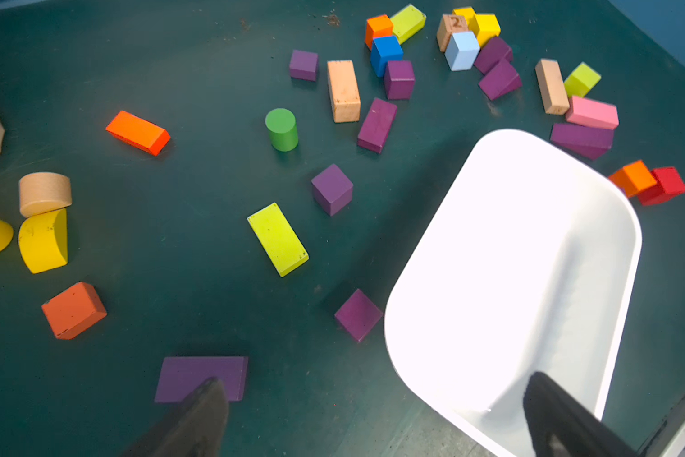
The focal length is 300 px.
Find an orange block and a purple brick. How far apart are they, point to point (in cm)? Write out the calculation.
Orange block: pixel (134, 131), depth ≈ 29.8 cm
Purple brick: pixel (359, 315), depth ≈ 24.6 cm
Offset across the image ≈ 27.1 cm
Depth offset = 29.8 − 24.6 = 5.2 cm
Distance = √(offset across the image² + depth offset²) = √(27.1² + 5.2²) = 27.6 cm
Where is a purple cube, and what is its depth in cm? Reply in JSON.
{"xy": [332, 187], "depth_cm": 28.4}
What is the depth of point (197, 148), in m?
0.314
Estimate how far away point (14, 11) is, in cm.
35.0
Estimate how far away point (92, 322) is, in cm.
24.1
